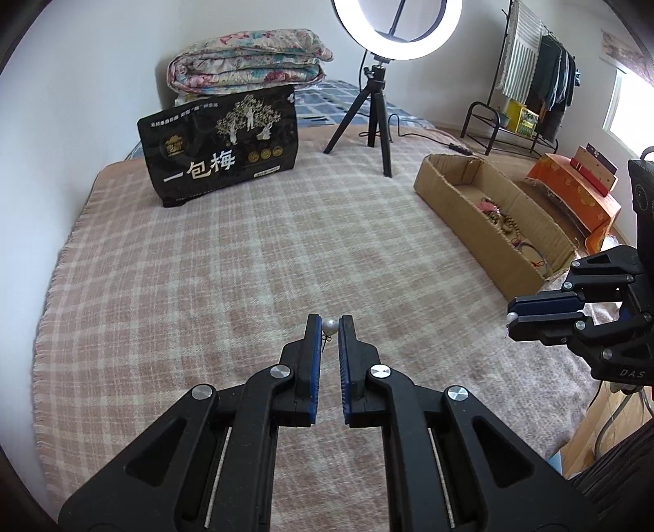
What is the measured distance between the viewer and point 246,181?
14.83 inches

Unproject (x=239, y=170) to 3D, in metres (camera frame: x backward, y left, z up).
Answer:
(-0.355, 0.135, 0.134)

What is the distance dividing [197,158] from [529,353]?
1.631 feet

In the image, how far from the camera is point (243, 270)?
257mm

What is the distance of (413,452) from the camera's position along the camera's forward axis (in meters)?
0.045

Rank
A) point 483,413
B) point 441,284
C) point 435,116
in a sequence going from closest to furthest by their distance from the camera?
1. point 483,413
2. point 441,284
3. point 435,116

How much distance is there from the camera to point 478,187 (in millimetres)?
421

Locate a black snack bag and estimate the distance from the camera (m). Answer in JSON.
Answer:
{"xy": [221, 159], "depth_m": 0.327}

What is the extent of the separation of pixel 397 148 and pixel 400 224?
28.4 centimetres

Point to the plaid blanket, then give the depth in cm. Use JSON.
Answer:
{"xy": [245, 262], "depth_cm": 26.5}

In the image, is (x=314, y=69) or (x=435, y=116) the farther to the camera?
(x=435, y=116)

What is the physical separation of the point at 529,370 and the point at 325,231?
0.301 m

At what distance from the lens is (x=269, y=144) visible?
353 millimetres

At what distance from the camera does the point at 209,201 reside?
336 mm

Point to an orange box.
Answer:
(580, 196)

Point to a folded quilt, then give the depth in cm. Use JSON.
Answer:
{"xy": [245, 61], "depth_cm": 79.6}

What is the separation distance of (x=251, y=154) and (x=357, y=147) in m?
0.251

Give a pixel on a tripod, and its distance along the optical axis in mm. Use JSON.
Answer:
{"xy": [378, 107], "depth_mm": 378}

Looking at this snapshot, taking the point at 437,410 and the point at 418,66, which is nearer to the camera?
the point at 437,410

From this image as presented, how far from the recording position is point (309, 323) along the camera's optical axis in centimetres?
11.1

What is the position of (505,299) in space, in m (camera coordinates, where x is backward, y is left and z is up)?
(-0.257, -0.223, -0.052)

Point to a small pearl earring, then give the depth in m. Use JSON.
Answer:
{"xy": [328, 325], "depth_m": 0.122}

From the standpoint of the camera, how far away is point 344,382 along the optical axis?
0.261 ft
